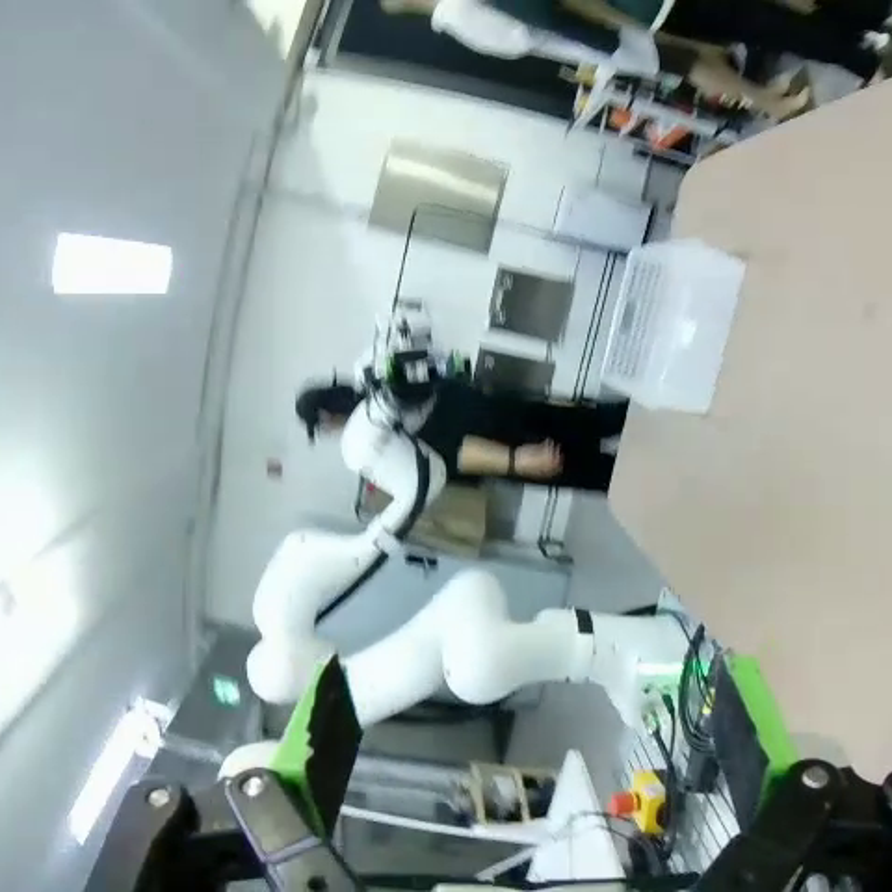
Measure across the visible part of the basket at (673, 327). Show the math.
Actual size: about 20.4 cm
Opposite edges: (651, 407), (691, 240)
Size in pixels = sqrt((691 - 651)^2 + (407 - 240)^2) = 172 px
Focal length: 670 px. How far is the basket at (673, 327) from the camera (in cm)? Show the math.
Distance = focal length * actual size / size in pixels = 670 * 20.4 / 172 = 79.5 cm
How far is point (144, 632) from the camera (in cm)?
317.2
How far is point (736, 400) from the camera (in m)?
0.746
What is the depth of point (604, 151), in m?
3.863
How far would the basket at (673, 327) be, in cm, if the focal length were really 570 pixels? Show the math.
Distance = focal length * actual size / size in pixels = 570 * 20.4 / 172 = 67.6 cm
